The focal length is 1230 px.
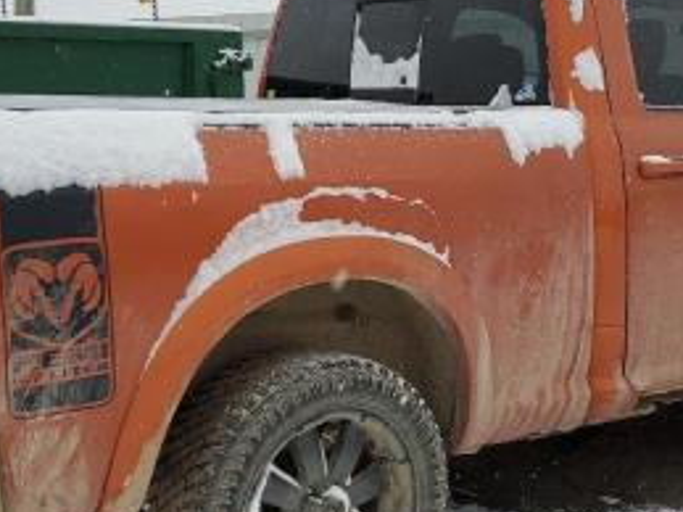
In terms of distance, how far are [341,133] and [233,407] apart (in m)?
0.71

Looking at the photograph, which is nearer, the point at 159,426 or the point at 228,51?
the point at 159,426

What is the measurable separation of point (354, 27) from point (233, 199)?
1.55 metres

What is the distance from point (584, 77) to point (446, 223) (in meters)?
0.71

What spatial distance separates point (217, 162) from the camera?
277 centimetres

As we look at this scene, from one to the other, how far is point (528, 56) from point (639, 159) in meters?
0.44

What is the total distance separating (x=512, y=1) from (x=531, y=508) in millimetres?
1718

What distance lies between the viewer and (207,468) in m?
2.80

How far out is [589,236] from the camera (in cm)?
343

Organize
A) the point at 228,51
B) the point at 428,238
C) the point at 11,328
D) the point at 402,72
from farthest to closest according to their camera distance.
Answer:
the point at 228,51, the point at 402,72, the point at 428,238, the point at 11,328

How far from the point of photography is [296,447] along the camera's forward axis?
3005 millimetres

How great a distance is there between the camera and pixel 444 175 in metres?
3.14

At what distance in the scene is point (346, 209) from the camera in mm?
2958

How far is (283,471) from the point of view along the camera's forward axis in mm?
3046

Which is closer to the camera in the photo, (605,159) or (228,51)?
(605,159)

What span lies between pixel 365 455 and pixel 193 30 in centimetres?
534

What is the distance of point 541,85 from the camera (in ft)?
11.6

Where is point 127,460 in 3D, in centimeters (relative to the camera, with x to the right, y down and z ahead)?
(-46, 45, 268)

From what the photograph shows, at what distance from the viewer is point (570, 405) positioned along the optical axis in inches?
138

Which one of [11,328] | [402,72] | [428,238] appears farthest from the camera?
[402,72]

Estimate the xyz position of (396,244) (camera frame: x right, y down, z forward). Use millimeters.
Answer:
(138, -29, 3037)

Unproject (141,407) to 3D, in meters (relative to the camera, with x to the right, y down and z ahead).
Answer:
(-0.43, 0.33, 2.67)
